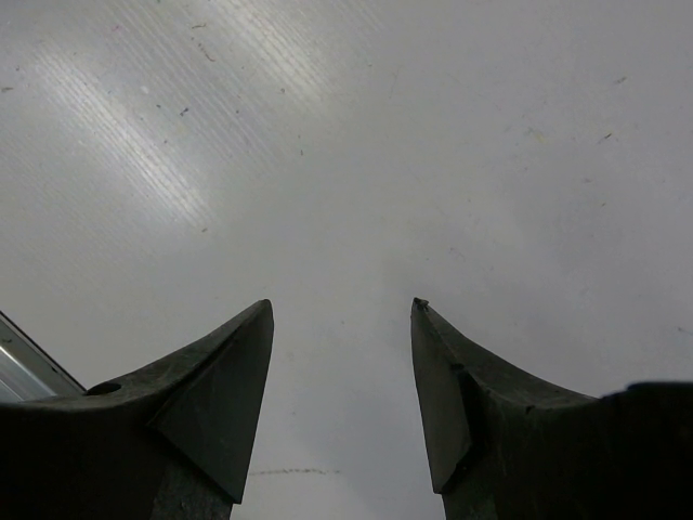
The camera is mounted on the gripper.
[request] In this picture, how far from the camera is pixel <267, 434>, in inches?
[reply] About 11.7 in
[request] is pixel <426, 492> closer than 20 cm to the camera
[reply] No
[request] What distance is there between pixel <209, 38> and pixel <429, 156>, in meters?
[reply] About 0.155 m
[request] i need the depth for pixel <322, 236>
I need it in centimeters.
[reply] About 27.9 cm
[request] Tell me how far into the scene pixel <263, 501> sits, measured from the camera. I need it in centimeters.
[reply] About 30.5 cm
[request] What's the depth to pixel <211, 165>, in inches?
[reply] About 10.6 in
